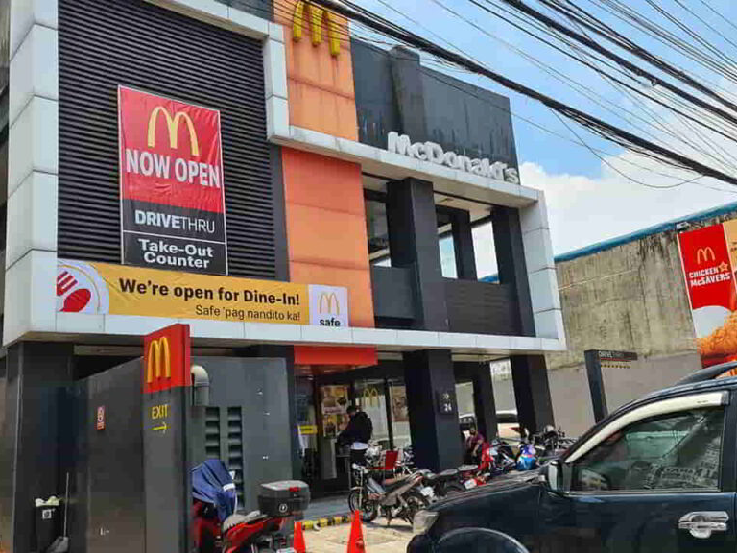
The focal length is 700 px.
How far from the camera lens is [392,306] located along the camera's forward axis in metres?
15.6

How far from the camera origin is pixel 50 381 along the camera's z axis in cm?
1087

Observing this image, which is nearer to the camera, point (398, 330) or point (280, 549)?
point (280, 549)

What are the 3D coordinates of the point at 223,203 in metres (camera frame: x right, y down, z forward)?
(-2.71, -1.37, 13.03)

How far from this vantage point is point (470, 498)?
438cm

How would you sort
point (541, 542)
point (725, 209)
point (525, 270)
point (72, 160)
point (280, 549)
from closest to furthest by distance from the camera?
point (541, 542) → point (280, 549) → point (72, 160) → point (525, 270) → point (725, 209)

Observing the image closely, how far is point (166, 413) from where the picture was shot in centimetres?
648

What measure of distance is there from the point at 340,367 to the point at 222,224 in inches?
172

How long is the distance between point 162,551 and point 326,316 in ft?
25.7

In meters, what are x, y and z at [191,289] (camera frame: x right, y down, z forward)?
(-3.03, 0.22, 11.98)

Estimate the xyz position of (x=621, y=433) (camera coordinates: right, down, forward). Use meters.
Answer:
(1.40, 0.87, 3.91)

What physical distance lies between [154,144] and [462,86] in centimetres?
915

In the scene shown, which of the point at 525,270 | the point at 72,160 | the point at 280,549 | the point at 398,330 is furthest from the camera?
the point at 525,270

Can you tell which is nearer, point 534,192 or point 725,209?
point 534,192

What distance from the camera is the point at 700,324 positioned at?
24.2m

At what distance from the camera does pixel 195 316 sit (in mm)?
11891

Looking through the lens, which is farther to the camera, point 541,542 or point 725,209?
point 725,209

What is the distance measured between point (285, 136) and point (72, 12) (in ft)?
14.3

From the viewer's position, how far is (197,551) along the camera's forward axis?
6.12 m

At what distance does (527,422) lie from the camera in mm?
18490

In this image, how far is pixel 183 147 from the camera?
501 inches

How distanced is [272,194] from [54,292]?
476 centimetres

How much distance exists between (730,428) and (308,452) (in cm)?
1380
